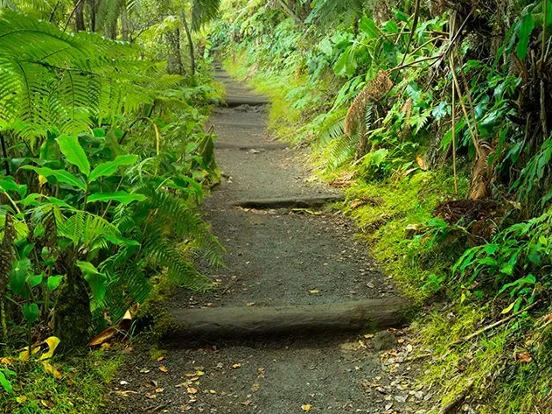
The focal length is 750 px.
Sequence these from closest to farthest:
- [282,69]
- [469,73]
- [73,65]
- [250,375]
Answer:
1. [73,65]
2. [250,375]
3. [469,73]
4. [282,69]

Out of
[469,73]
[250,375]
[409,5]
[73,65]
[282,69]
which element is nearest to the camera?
[73,65]

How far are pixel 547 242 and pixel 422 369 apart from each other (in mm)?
826

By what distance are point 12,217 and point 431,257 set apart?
253 centimetres

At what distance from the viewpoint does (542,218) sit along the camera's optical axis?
365 centimetres

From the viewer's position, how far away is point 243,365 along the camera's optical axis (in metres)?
3.80

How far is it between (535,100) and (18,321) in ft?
9.26

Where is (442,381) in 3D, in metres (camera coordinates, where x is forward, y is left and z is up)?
(3.50, -0.75, -0.79)

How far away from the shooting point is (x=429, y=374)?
11.8 ft

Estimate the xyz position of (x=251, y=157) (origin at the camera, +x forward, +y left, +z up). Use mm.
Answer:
(8292, 280, 550)

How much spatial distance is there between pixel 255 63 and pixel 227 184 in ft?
24.2

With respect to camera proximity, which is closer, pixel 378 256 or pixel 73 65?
pixel 73 65

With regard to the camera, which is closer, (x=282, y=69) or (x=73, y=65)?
(x=73, y=65)

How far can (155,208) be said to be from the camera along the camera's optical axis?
12.0 feet

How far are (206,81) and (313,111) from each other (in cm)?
332

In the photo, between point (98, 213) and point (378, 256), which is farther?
point (378, 256)

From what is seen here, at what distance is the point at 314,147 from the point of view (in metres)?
7.67

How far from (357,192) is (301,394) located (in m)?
2.74

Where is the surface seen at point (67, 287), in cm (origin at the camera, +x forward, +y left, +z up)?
(343, 98, -38)

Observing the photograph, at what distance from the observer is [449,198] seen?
4654mm

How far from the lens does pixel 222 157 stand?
27.0 ft

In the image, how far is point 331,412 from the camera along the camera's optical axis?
342cm

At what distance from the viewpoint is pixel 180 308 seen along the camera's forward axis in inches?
164
